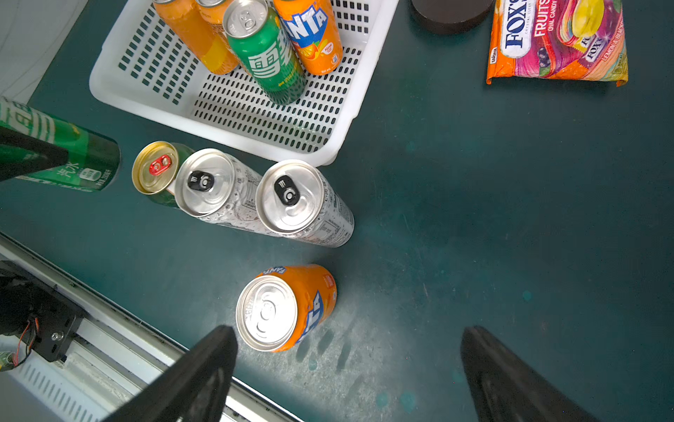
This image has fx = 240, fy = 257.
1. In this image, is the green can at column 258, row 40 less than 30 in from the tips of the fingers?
Yep.
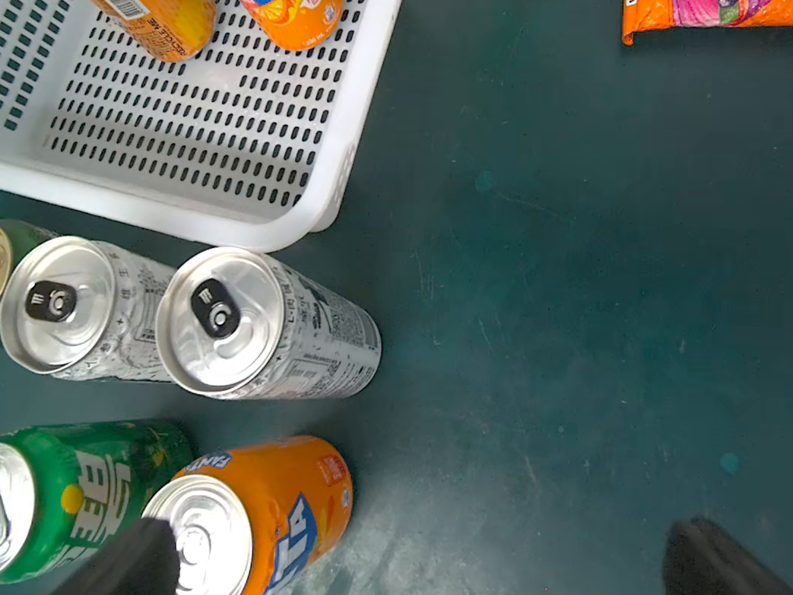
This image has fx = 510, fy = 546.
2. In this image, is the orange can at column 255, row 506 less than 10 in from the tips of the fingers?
Yep.
